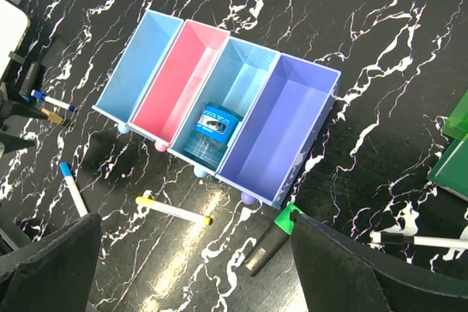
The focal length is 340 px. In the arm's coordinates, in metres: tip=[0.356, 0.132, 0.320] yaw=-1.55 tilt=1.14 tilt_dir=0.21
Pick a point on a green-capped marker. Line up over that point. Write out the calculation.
Green-capped marker: pixel (278, 233)
Where the gripper would land: (285, 243)
Gap right in the picture ~ -0.008 m
Gap up in the picture ~ 0.012 m
Picture right, in the arm's axes = (cos(yaw), sin(yaw)) = (cos(-1.55), sin(-1.55)) = (0.021, -1.000)
Picture up, in the arm's axes = (-sin(yaw), cos(yaw)) = (1.000, 0.021)
Move = gap right * picture right + gap up * picture up = -0.008 * (0.021, -1.000) + 0.012 * (1.000, 0.021) = (0.012, 0.008) m
Goal = tip + move = (0.356, 0.132) + (0.012, 0.008) = (0.368, 0.140) m
Length of the move = sqrt(0.012**2 + 0.008**2) = 0.014 m
Lined up before the move (within 0.02 m)? 0.014 < 0.02, so yes
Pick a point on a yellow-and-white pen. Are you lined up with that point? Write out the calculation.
Yellow-and-white pen: pixel (143, 201)
Where the gripper would land: (285, 243)
Gap right in the picture ~ -0.210 m
Gap up in the picture ~ 0.067 m
Picture right, in the arm's axes = (cos(yaw), sin(yaw)) = (cos(-1.55), sin(-1.55)) = (0.021, -1.000)
Picture up, in the arm's axes = (-sin(yaw), cos(yaw)) = (1.000, 0.021)
Move = gap right * picture right + gap up * picture up = -0.210 * (0.021, -1.000) + 0.067 * (1.000, 0.021) = (0.063, 0.211) m
Goal = tip + move = (0.356, 0.132) + (0.063, 0.211) = (0.419, 0.343) m
Length of the move = sqrt(0.063**2 + 0.211**2) = 0.220 m
Lined up (within 0.02 m)? 0.220 >= 0.02, so no
